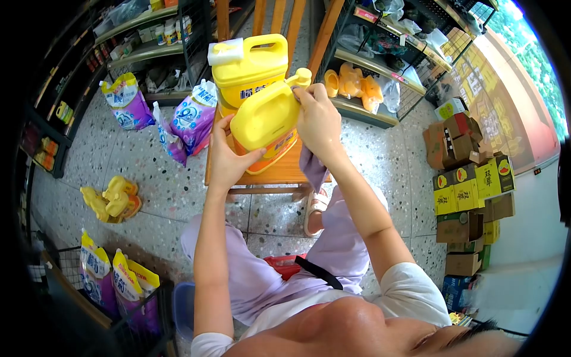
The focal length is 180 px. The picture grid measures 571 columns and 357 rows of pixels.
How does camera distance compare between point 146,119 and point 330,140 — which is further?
point 146,119

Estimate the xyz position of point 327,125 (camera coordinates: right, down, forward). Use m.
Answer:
(0.053, -0.089, 0.279)

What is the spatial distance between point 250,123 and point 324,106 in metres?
0.122

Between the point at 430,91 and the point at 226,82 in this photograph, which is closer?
the point at 226,82

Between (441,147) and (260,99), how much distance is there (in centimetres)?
151.1

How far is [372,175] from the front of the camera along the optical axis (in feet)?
3.550

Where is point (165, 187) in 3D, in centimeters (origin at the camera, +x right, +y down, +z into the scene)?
(-68.5, 3.1, 79.7)

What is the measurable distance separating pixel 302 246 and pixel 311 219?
154 mm

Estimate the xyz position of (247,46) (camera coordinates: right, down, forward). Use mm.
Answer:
(-100, -286, 301)

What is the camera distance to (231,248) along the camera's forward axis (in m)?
0.390

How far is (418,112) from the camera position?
146.8 cm

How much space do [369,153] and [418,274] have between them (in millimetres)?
1015

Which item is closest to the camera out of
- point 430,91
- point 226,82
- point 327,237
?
point 226,82

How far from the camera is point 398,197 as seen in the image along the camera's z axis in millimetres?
1104

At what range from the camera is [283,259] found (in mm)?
835

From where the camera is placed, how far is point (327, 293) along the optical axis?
28.1cm

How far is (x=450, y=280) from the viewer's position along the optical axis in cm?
100.2

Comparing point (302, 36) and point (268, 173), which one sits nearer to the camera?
point (268, 173)

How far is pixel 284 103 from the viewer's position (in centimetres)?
30.5

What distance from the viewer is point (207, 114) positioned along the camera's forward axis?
28.99 inches

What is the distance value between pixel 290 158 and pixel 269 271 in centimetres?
34.4

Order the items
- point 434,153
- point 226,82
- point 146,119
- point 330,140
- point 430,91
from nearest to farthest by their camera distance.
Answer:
point 330,140
point 226,82
point 146,119
point 434,153
point 430,91

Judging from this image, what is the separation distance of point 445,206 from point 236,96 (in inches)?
60.97
